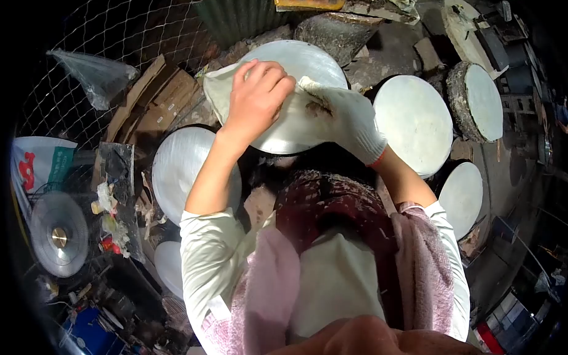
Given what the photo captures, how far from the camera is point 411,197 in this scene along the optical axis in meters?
0.282

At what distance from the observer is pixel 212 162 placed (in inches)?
11.57

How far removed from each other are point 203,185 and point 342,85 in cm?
49.3

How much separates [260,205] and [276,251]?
1236mm

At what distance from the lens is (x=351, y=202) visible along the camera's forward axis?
0.334 meters

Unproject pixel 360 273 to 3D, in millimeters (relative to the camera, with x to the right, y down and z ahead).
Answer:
(91, 115, 193)

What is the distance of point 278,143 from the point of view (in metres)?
0.574

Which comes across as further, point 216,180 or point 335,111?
point 216,180

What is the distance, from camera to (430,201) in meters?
0.279

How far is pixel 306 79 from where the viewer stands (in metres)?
0.266

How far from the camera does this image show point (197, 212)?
1.068 feet

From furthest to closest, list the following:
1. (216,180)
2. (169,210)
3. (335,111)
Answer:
(169,210) → (216,180) → (335,111)

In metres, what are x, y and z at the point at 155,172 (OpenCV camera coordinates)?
(-0.504, -0.027, 0.619)

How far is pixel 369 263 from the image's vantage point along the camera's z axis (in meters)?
0.208

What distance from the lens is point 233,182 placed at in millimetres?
613

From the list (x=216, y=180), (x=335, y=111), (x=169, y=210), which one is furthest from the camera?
(x=169, y=210)

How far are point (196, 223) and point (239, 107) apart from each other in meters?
0.207

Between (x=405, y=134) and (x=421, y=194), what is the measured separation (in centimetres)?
35.6

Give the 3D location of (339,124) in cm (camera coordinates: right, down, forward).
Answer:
(7.8, -7.7, 25.5)

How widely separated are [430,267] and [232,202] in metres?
0.578

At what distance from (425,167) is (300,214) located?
561 mm
